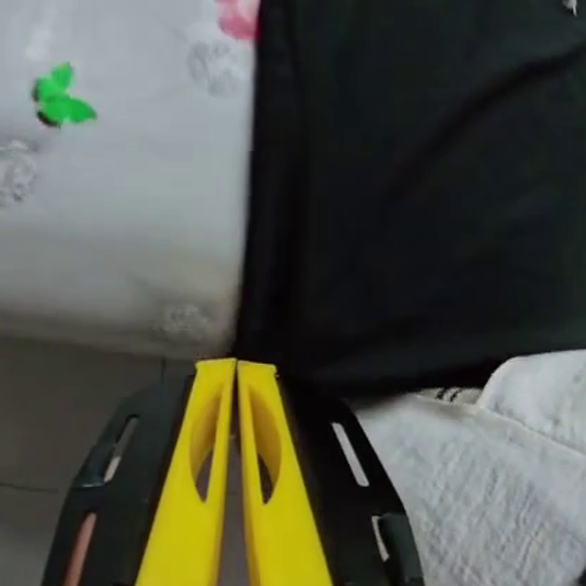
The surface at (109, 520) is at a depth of 6.1cm.
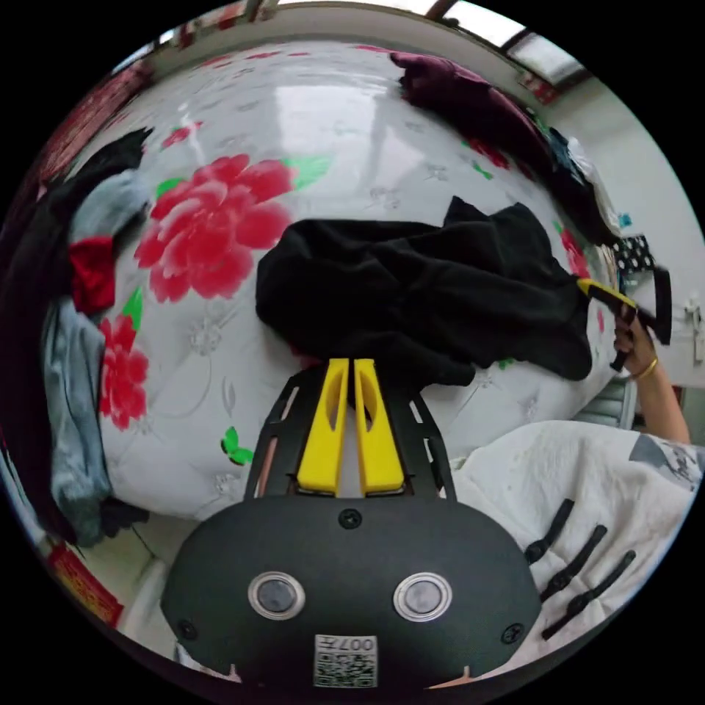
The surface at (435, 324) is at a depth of 21.4cm.
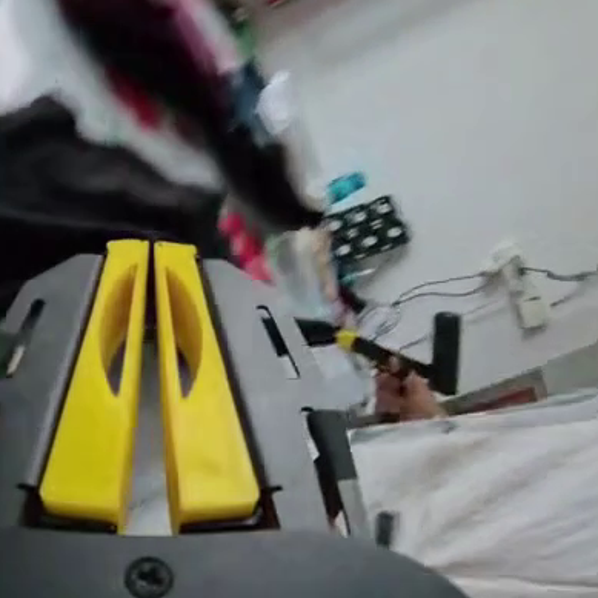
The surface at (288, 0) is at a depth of 229.1cm.
